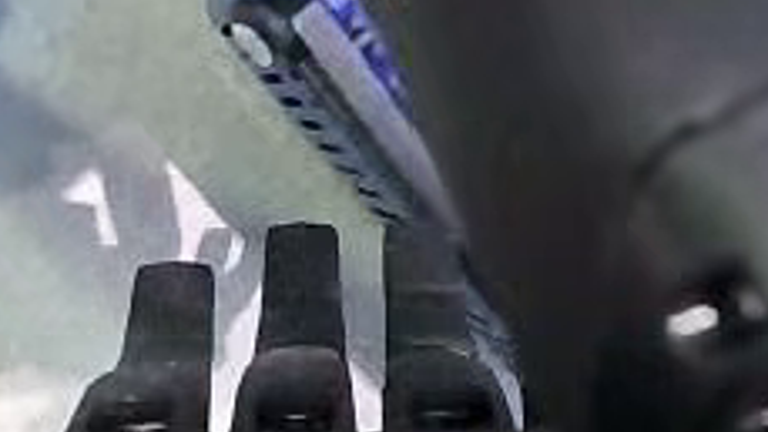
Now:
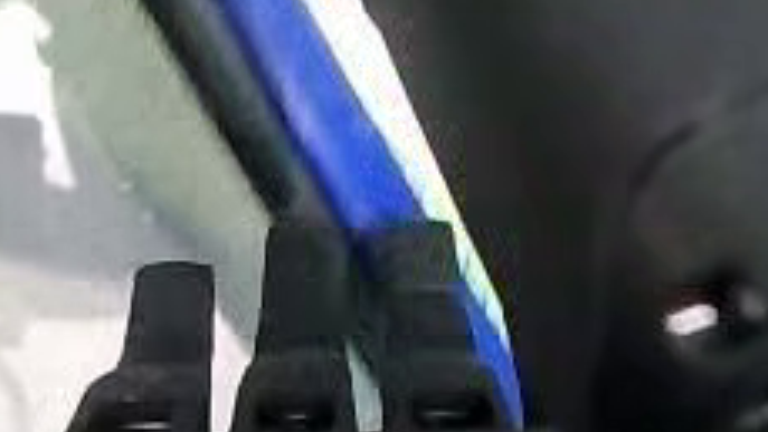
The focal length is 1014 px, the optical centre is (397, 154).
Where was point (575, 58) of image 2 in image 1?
on the gripper
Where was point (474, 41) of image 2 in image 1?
on the gripper
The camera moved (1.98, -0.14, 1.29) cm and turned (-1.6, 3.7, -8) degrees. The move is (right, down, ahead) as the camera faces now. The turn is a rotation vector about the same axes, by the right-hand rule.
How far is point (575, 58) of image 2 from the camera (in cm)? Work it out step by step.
In image 1: it moves with the camera, so can't triangulate
Depth by eye ≈ 6.1 cm
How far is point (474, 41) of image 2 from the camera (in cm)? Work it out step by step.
In image 1: it moves with the camera, so can't triangulate
Depth by eye ≈ 6.7 cm
